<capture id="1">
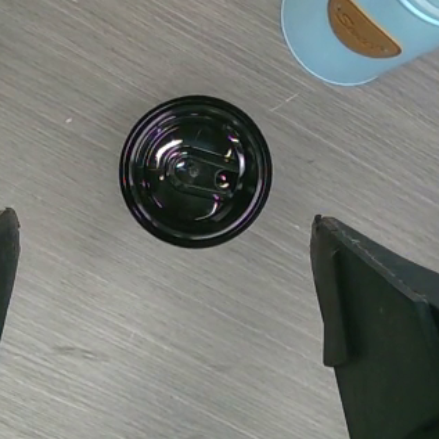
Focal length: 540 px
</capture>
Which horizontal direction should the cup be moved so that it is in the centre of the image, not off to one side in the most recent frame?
left

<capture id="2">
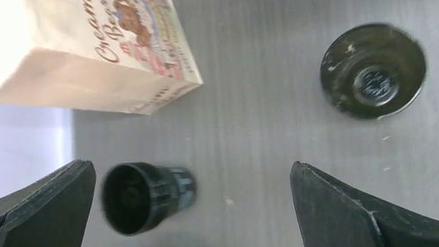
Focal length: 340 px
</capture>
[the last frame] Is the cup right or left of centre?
left

